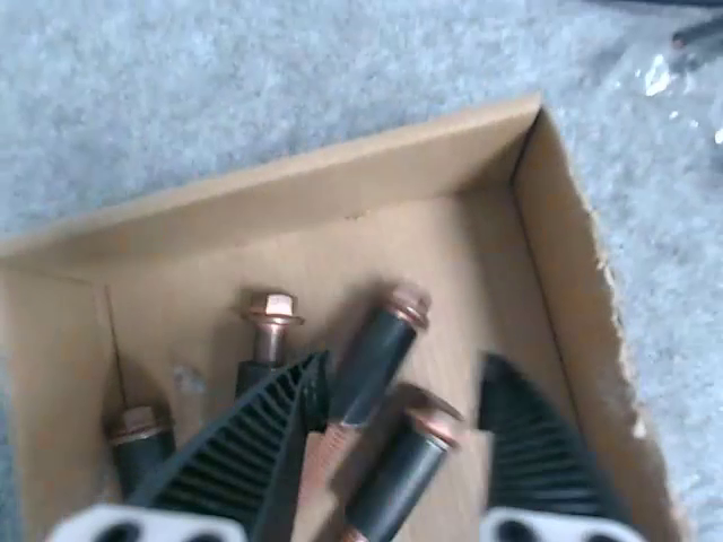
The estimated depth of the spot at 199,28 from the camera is 20.0 centimetres.
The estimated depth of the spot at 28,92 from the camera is 20.4 centimetres.
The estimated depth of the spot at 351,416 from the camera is 15.8 centimetres.
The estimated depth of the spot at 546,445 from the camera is 9.3 centimetres.
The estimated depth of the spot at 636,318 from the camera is 16.5 centimetres.
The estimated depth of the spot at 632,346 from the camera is 16.5 centimetres.
